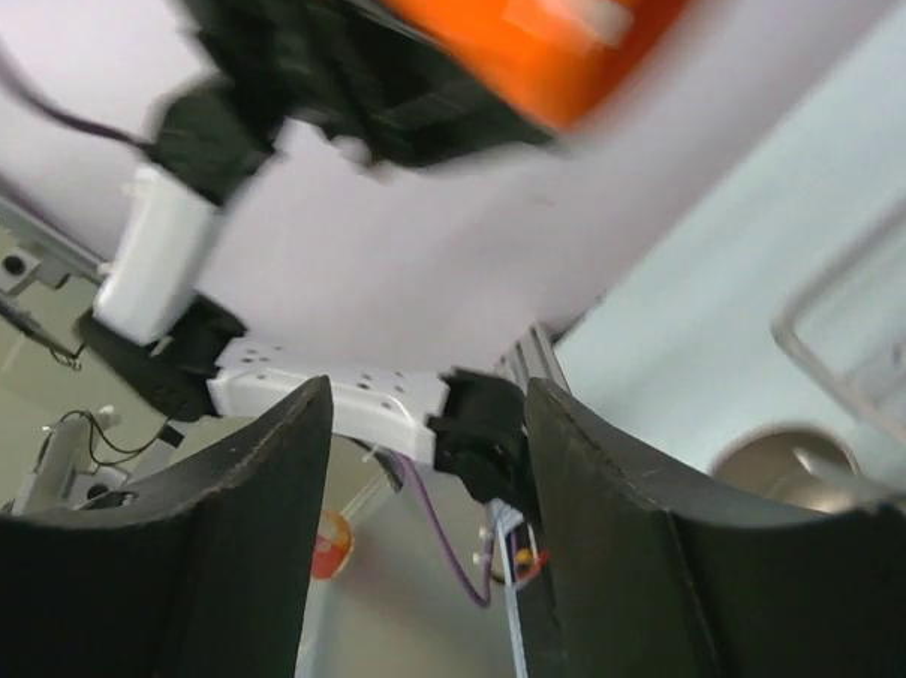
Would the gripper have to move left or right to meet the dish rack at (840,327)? right
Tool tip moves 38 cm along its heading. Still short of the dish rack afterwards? nope
